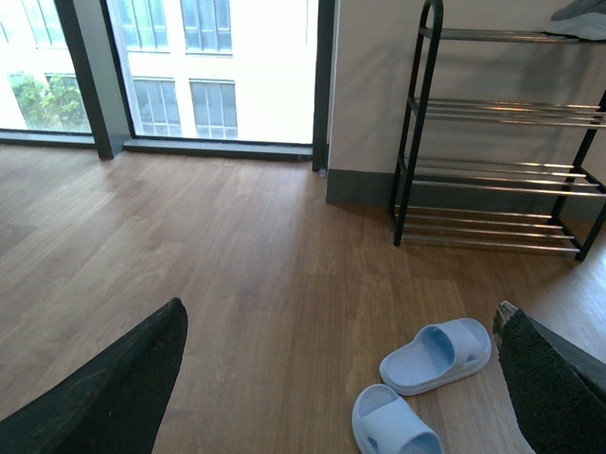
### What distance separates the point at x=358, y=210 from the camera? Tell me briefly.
Maybe 117.5 cm.

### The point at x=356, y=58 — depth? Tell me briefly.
100.2 cm or so.

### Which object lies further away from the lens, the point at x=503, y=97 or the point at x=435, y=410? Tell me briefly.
The point at x=503, y=97, I'd say.

